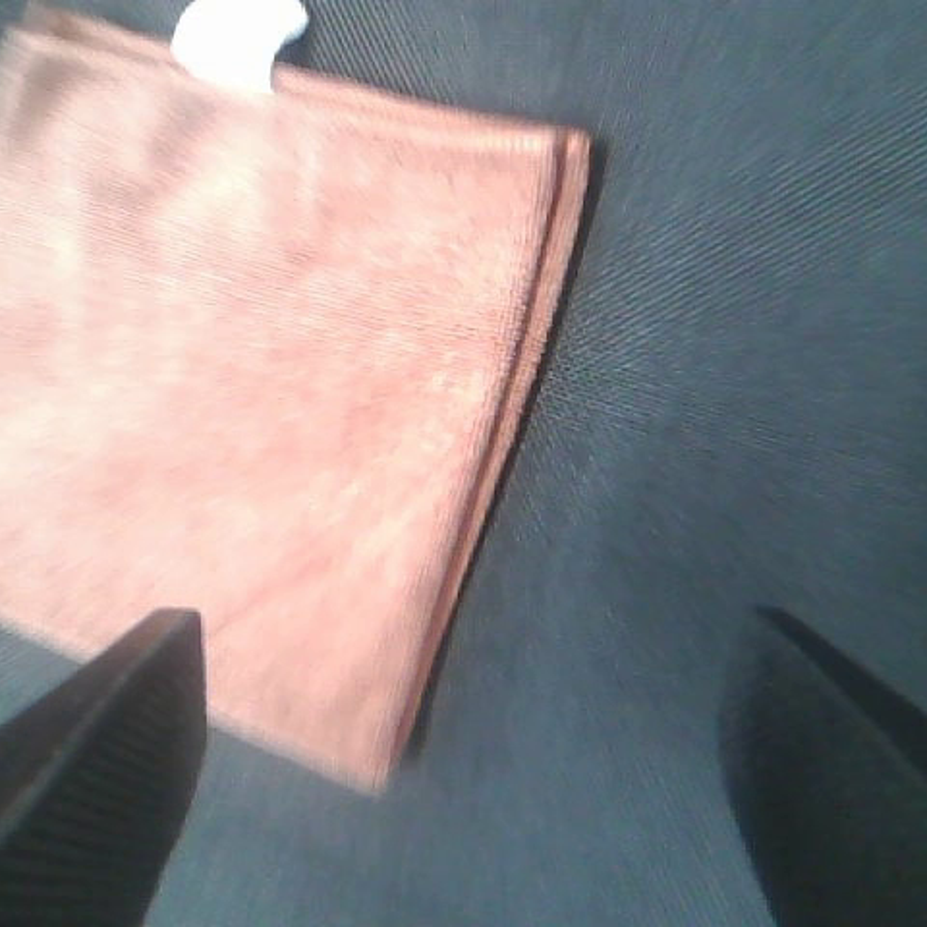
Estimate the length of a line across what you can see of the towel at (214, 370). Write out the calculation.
Actual size ≈ 14.9 cm
Endpoints: (135, 612), (311, 75)
Apparent size = √((311 − 135)² + (612 − 75)²) = 565 px
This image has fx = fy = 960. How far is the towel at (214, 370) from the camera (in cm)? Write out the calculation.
Distance = focal length × actual size ÷ apparent size = 960 × 14.9 ÷ 565 = 25.3 cm
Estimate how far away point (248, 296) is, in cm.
25.5
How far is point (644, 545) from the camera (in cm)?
23.5
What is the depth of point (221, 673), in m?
0.250
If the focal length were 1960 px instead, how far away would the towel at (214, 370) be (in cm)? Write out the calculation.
Distance = focal length × actual size ÷ apparent size = 1960 × 14.9 ÷ 565 = 51.7 cm
